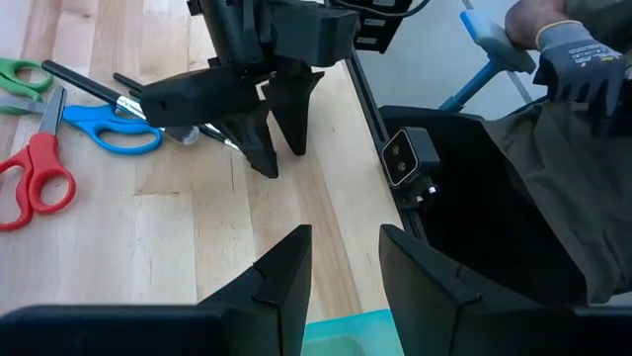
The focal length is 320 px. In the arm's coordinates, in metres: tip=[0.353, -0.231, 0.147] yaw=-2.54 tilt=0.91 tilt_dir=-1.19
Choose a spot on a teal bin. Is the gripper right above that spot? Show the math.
Teal bin: pixel (356, 335)
Where the gripper would land: (277, 309)
Offset right in the picture ~ 0.061 m
Offset up in the picture ~ -0.017 m
Picture right, in the arm's axes = (cos(yaw), sin(yaw)) = (cos(-2.54), sin(-2.54)) = (-0.824, -0.566)
Picture up, in the arm's axes = (-sin(yaw), cos(yaw)) = (0.566, -0.824)
Move = offset right * picture right + offset up * picture up = 0.061 * (-0.824, -0.566) + (-0.017) * (0.566, -0.824) = (-0.060, -0.021) m
Target = tip + move = (0.353, -0.231) + (-0.060, -0.021) = (0.293, -0.252) m
Length of the move = sqrt((-0.060)**2 + (-0.021)**2) = 0.064 m
Lined up (within 0.02 m)? 0.064 >= 0.02, so no
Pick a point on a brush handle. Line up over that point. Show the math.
Brush handle: pixel (86, 84)
Where the gripper would land: (277, 309)
Offset right in the picture ~ -0.178 m
Offset up in the picture ~ 0.168 m
Picture right, in the arm's axes = (cos(yaw), sin(yaw)) = (cos(-2.54), sin(-2.54)) = (-0.824, -0.566)
Picture up, in the arm's axes = (-sin(yaw), cos(yaw)) = (0.566, -0.824)
Move = offset right * picture right + offset up * picture up = -0.178 * (-0.824, -0.566) + 0.168 * (0.566, -0.824) = (0.242, -0.038) m
Target = tip + move = (0.353, -0.231) + (0.242, -0.038) = (0.595, -0.269) m
Length of the move = sqrt(0.242**2 + (-0.038)**2) = 0.245 m
Lined up to begin with (within 0.02 m)? 0.245 >= 0.02, so no
